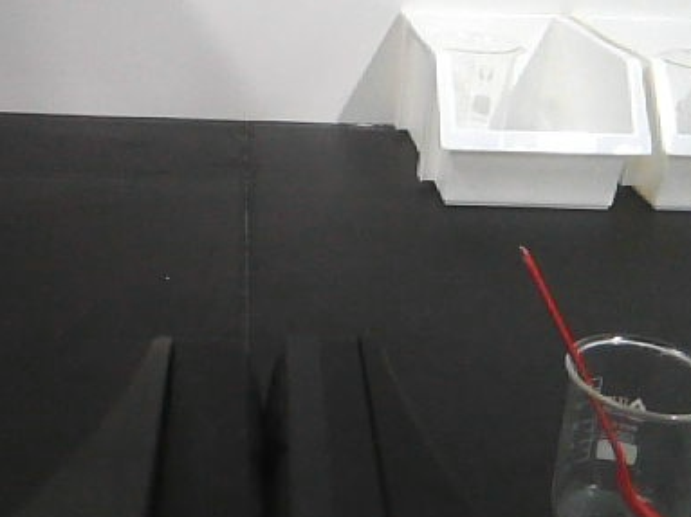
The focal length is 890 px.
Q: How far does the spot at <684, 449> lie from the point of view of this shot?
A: roughly 33.6 centimeters
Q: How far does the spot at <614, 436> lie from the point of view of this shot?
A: roughly 34.3 centimeters
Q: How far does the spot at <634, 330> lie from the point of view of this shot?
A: roughly 52.8 centimeters
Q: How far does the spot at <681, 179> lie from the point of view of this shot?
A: roughly 68.1 centimeters
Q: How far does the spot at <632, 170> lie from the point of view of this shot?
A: roughly 71.6 centimeters
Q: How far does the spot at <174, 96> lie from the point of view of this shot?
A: roughly 82.0 centimeters
